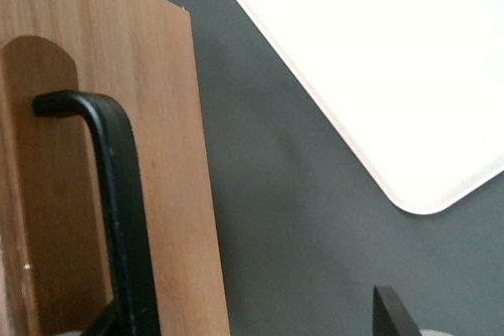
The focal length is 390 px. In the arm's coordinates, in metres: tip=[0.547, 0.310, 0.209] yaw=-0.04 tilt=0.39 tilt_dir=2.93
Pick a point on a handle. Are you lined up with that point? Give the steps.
Handle: pixel (123, 219)
Where the gripper would land: (362, 199)
Gap right in the image ≈ -0.021 m
Gap up in the image ≈ 0.038 m (measured parallel to the ground, though from here the point appears below the landing spot)
Image right, in the arm's axes = (cos(yaw), sin(yaw)) = (cos(-0.04), sin(-0.04)) = (0.999, -0.040)
Image up, in the arm's axes = (-sin(yaw), cos(yaw)) = (0.040, 0.999)
Move = gap right × image right + gap up × image up = -0.021 × (0.999, -0.040) + 0.038 × (0.040, 0.999) = (-0.019, 0.039) m
Target = tip + move = (0.547, 0.310) + (-0.019, 0.039) = (0.528, 0.349) m
Distance to move = √((-0.019)² + 0.039²) = 0.043 m
Lined up (within 0.02 m)? 0.043 ≥ 0.02, so no
